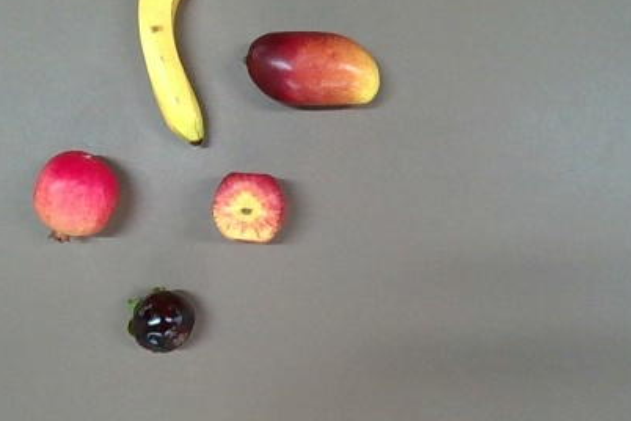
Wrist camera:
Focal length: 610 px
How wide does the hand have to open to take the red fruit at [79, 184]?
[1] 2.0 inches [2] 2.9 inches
[2] 2.9 inches
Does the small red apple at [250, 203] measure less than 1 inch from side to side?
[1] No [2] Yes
[1] No
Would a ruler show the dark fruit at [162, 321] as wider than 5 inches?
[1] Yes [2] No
[2] No
